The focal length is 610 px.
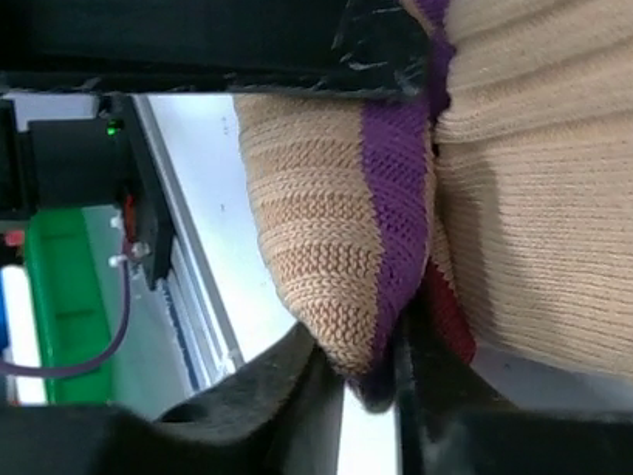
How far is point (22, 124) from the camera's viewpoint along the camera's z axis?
1.553 feet

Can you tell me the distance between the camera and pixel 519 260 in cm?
12.0

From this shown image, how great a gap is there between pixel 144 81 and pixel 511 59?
0.068m

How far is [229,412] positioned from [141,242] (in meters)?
0.370

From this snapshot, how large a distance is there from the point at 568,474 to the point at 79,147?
433mm

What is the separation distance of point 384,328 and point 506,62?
58 mm

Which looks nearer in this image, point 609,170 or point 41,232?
point 609,170

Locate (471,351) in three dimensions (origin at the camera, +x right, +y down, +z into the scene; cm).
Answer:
(3.5, 2.6, 13.5)

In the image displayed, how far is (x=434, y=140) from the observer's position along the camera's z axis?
0.458ft

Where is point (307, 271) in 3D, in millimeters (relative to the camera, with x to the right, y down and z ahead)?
(-1, 6, 116)

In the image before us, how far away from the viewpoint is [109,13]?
0.106 m

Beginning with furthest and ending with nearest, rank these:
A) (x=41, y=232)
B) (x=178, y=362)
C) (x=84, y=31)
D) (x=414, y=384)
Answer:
(x=41, y=232) > (x=178, y=362) > (x=84, y=31) > (x=414, y=384)

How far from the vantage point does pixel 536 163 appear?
0.114 meters

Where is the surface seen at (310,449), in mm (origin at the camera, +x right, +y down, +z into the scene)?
(-1, 36, 106)

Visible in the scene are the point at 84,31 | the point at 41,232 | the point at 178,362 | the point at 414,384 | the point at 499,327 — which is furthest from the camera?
the point at 41,232

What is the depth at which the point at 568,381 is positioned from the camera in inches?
4.52

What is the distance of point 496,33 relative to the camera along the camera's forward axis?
0.118 meters

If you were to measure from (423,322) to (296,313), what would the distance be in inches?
0.95

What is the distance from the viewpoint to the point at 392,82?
11.3 cm

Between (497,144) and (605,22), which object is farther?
(497,144)

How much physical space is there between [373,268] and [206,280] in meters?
0.235

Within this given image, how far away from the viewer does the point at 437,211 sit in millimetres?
144

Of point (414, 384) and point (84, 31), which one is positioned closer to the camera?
point (414, 384)
